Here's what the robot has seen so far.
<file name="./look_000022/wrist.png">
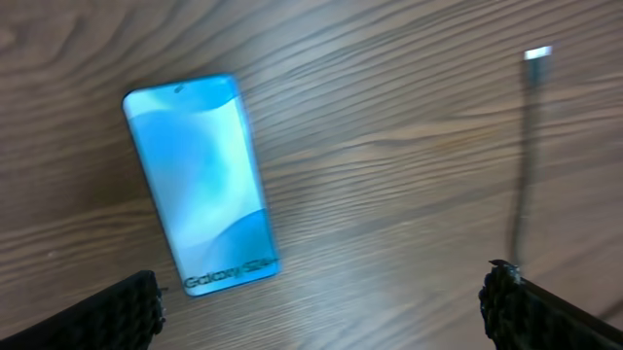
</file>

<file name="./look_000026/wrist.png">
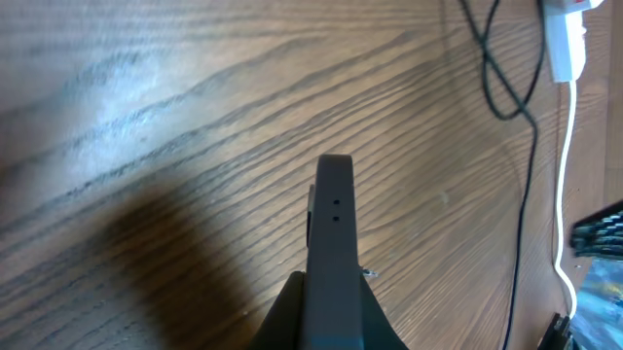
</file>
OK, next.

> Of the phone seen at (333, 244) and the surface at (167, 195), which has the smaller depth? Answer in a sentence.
In the comparison between the phone seen at (333, 244) and the surface at (167, 195), the closer to the camera is the phone seen at (333, 244).
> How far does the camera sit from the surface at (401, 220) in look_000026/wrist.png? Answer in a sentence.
The camera is separated from the surface at (401, 220) in look_000026/wrist.png by 9 inches.
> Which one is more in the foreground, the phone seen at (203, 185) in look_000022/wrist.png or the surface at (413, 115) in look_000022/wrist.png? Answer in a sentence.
Out of the phone seen at (203, 185) in look_000022/wrist.png and the surface at (413, 115) in look_000022/wrist.png, closest to the camera is the phone seen at (203, 185) in look_000022/wrist.png.
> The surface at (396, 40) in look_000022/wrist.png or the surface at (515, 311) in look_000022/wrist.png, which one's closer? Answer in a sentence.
Looking at the surface at (515, 311) in look_000022/wrist.png and the surface at (396, 40) in look_000022/wrist.png, what sits nearer the lens is the surface at (515, 311) in look_000022/wrist.png.
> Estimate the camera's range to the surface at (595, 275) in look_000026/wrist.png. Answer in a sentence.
The distance from the camera to the surface at (595, 275) in look_000026/wrist.png is 34 inches.
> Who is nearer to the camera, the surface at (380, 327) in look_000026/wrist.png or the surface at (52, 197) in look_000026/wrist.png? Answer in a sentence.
Checking the surface at (380, 327) in look_000026/wrist.png against the surface at (52, 197) in look_000026/wrist.png, the one with less depth is the surface at (380, 327) in look_000026/wrist.png.
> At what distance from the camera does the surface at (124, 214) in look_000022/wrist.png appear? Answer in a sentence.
Seen from the camera, the surface at (124, 214) in look_000022/wrist.png lies at a depth of 9 inches.
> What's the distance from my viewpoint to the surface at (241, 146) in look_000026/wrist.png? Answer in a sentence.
Seen from the camera, the surface at (241, 146) in look_000026/wrist.png lies at a depth of 6 inches.
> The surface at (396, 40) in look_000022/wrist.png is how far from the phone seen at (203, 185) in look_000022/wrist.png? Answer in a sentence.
In the real scene, the phone seen at (203, 185) in look_000022/wrist.png and the surface at (396, 40) in look_000022/wrist.png are separated by 7 inches, point to point.
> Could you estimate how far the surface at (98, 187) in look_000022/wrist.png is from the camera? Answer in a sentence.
The estimated depth of the surface at (98, 187) in look_000022/wrist.png from the camera is 9 inches.
